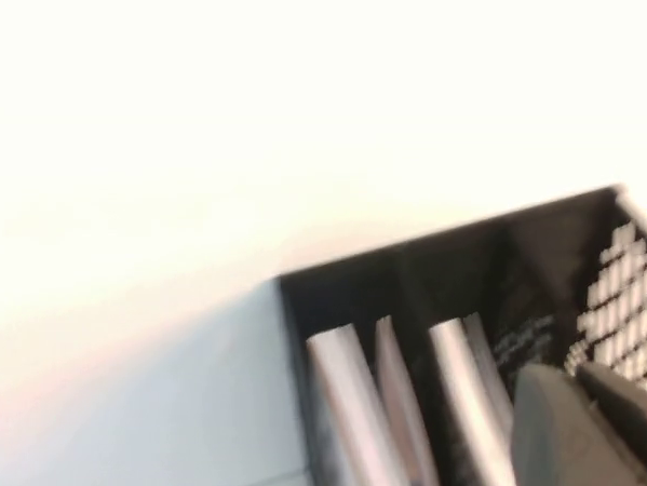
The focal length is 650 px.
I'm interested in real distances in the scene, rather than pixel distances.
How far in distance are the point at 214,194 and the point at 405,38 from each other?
0.538 ft

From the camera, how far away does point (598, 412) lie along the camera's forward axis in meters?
0.09

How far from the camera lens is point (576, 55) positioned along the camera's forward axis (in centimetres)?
48.0

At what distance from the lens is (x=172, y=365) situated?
1.705 ft

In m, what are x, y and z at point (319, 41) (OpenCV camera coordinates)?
(-0.003, -0.127, 0.417)

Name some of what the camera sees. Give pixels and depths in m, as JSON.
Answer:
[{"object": "black book", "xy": [521, 339], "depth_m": 0.519}, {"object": "stand", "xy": [445, 264], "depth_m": 0.515}]

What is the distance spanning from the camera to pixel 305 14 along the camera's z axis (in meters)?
0.41

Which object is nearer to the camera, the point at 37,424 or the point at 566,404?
the point at 566,404

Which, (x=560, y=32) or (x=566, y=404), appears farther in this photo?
(x=560, y=32)

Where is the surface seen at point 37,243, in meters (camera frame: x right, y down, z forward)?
(-0.187, 0.000, 0.429)

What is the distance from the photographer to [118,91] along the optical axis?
1.295ft

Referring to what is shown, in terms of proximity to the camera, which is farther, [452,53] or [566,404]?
[452,53]

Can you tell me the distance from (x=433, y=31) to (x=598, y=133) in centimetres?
17.6

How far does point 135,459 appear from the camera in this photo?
563mm

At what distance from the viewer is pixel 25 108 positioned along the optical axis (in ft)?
1.26

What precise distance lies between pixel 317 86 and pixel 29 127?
0.585 feet

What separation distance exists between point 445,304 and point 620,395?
17.57 inches

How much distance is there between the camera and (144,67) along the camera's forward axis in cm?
39.2
